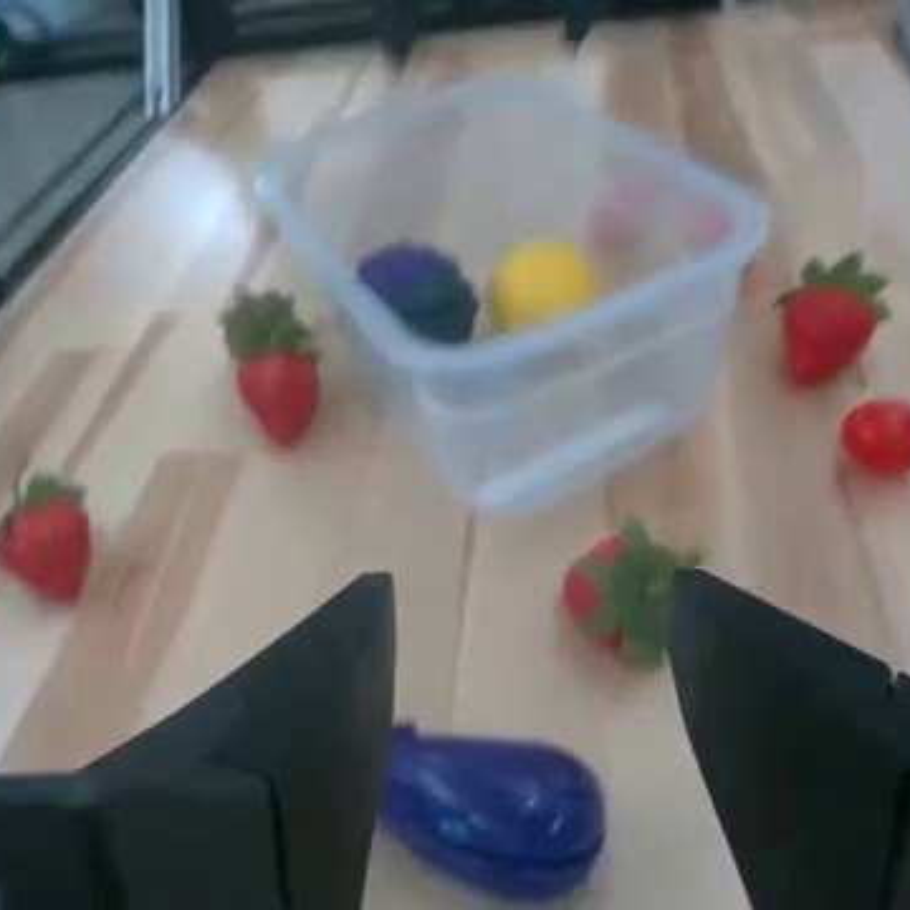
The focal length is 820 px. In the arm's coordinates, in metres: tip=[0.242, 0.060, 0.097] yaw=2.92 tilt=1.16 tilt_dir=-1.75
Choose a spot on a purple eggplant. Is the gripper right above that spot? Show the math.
Purple eggplant: at (496, 802)
Spot straight below the gripper: (555, 855)
Error right in the picture ~ -0.012 m
Error up in the picture ~ 0.011 m
Picture right, in the arm's axes = (cos(yaw), sin(yaw)) = (cos(2.92), sin(2.92)) = (-0.976, 0.220)
Picture up, in the arm's axes = (-sin(yaw), cos(yaw)) = (-0.220, -0.976)
Move = error right * picture right + error up * picture up = -0.012 * (-0.976, 0.220) + 0.011 * (-0.220, -0.976) = (0.009, -0.013) m
Target = tip + move = (0.242, 0.060) + (0.009, -0.013) = (0.251, 0.047) m
Length of the move = sqrt(0.009**2 + (-0.013)**2) = 0.016 m
Lined up (within 0.02 m)? 0.016 < 0.02, so yes
